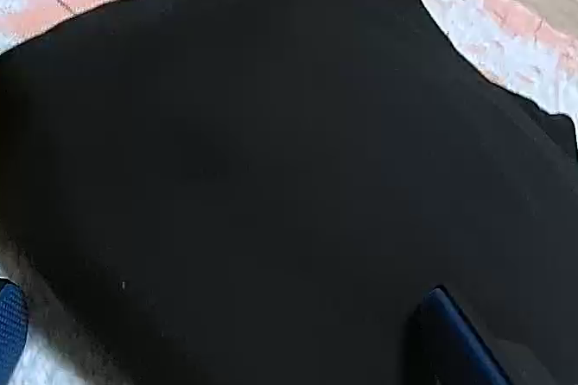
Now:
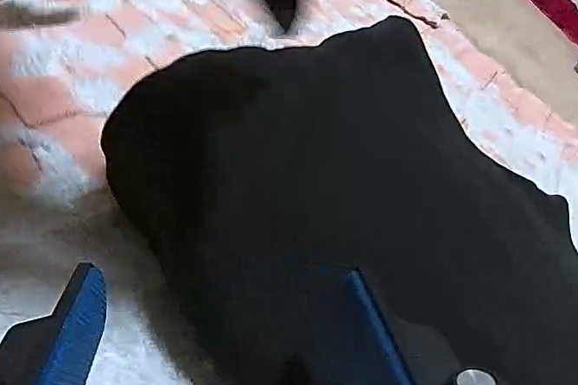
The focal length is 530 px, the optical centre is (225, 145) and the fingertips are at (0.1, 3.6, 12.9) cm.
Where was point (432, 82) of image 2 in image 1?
out of view
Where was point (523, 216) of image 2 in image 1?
[530, 145]
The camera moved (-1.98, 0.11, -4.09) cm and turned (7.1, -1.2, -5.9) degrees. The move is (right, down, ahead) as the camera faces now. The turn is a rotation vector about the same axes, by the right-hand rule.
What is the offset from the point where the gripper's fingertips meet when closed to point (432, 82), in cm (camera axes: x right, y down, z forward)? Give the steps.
In image 1: out of view, so can't triangulate
Estimated depth ≈ 27.5 cm
Right of the camera ≈ 11.4 cm
Down from the camera ≈ -3.5 cm
Offset = (right, down, depth) - fingertips = (11.4, -3.5, 27.5) - (0.1, 3.6, 12.9) = (11.3, -7.1, 14.6) cm
Between the fingers? no
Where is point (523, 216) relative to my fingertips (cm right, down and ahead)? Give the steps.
In image 1: (530, 145)
Lens distortion: too large to triangulate
Estimated depth ≈ 23.5 cm
Right of the camera ≈ 15.0 cm
Down from the camera ≈ 3.6 cm
Offset = (right, down, depth) - fingertips = (15.0, 3.6, 23.5) - (0.1, 3.6, 12.9) = (14.9, 0.0, 10.6) cm
Between the fingers? no
